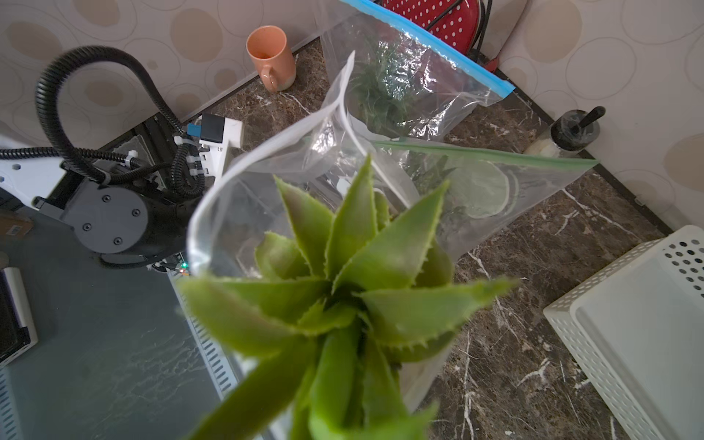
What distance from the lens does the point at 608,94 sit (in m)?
0.465

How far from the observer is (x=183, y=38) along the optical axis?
528 mm

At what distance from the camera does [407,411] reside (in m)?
0.061

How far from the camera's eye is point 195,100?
641 millimetres

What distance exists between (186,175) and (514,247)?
21.94 inches

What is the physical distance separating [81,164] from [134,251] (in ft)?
0.245

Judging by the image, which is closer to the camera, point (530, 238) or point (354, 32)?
point (354, 32)

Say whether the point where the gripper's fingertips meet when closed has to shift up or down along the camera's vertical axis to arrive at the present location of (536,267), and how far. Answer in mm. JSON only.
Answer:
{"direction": "down", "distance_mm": 35}

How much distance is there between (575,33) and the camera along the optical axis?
0.458m

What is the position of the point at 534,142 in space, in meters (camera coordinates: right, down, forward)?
(0.367, -0.141, 0.492)

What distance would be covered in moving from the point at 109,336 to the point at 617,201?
1.032m

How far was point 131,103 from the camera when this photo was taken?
564 millimetres

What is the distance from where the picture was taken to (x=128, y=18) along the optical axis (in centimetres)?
45.8

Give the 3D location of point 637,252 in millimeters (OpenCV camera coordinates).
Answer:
(501, 56, 430)

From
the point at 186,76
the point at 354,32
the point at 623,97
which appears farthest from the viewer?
the point at 186,76

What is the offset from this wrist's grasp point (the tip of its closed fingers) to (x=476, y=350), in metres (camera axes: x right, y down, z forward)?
(0.222, 0.166, 0.341)

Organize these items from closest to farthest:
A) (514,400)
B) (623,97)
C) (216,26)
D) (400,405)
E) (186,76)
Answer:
(400,405), (514,400), (623,97), (216,26), (186,76)

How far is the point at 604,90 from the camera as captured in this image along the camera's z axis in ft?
1.534

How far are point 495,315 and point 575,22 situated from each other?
520 mm

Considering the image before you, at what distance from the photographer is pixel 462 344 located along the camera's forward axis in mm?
439

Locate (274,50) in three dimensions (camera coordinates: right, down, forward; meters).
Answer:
(-0.175, -0.360, 0.565)

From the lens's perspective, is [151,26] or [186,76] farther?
[186,76]

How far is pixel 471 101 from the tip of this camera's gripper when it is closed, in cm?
27.3

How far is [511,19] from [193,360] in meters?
0.860

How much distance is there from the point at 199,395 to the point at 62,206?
38.3 cm

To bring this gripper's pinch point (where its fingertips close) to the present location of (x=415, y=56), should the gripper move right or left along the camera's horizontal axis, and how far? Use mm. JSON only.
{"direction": "right", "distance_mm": 69}
